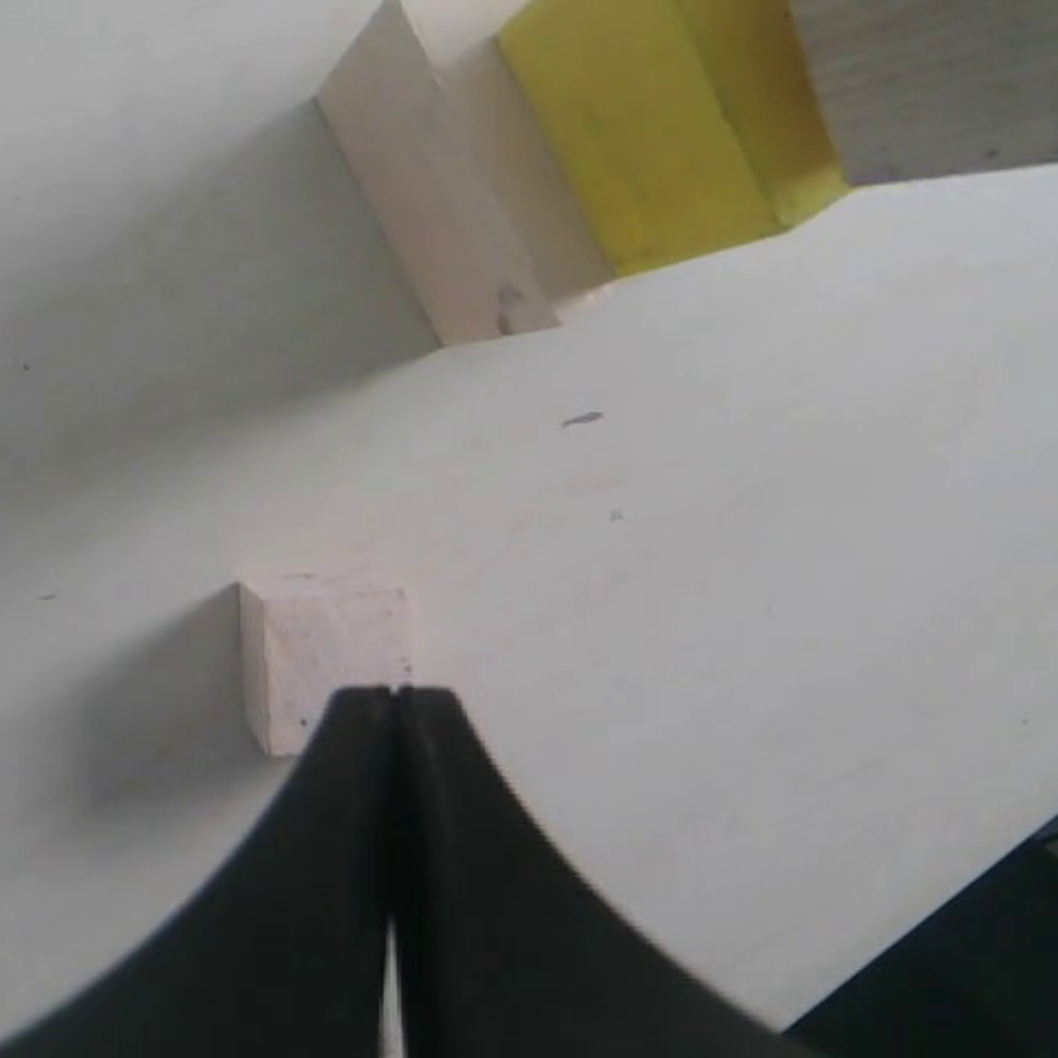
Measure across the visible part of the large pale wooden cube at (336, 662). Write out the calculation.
Physical size ≈ 4.6 cm
Edges: (243, 668), (410, 659)
Apparent size = √((410 - 243)² + (668 - 659)²) = 167 px
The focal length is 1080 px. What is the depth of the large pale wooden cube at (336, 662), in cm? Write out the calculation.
Depth = focal length × physical size / apparent size = 1080 × 4.6 / 167 = 29.7 cm
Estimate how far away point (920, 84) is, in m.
0.156
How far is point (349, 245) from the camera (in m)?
0.309
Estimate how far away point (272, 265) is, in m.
0.303
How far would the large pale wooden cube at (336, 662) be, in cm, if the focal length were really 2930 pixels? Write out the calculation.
Depth = focal length × physical size / apparent size = 2930 × 4.6 / 167 = 80.7 cm
